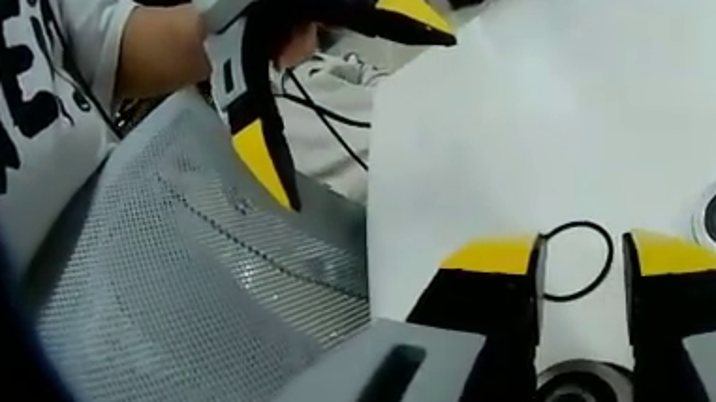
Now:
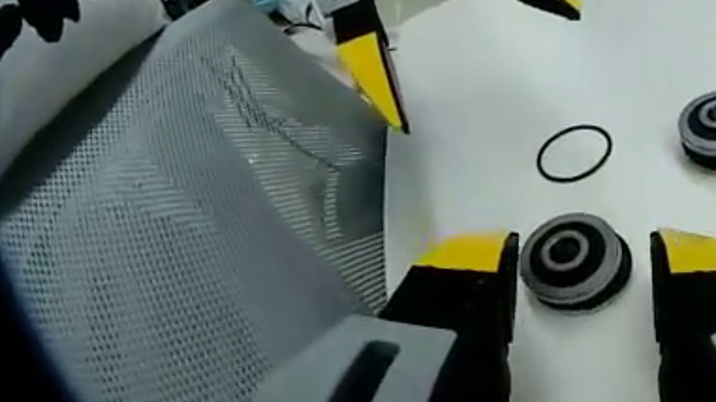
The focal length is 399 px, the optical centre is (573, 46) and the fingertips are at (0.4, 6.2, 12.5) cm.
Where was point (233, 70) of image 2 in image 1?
[188, 186]
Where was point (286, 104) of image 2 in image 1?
[250, 213]
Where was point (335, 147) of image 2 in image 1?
[312, 253]
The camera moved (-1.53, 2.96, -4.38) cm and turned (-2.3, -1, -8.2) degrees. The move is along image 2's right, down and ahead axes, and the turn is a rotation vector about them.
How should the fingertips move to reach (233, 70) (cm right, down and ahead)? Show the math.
Match in image 1: (188, 186)
Lens distortion: too large to triangulate
Depth by eye ≈ 20.2 cm
Right of the camera ≈ -23.7 cm
Down from the camera ≈ 1.7 cm
From the fingertips = (right, down, depth) − fingertips = (-23.7, 1.7, 20.2) − (0.4, 6.2, 12.5) = (-24.1, -4.5, 7.7) cm
Between the fingers? no
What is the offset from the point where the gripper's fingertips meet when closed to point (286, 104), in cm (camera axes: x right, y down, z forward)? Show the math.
Match in image 1: (250, 213)
Lens distortion: too large to triangulate
Depth by eye ≈ 23.3 cm
Right of the camera ≈ -20.9 cm
Down from the camera ≈ 4.2 cm
From the fingertips = (right, down, depth) − fingertips = (-20.9, 4.2, 23.3) − (0.4, 6.2, 12.5) = (-21.3, -2.0, 10.8) cm
Between the fingers? no
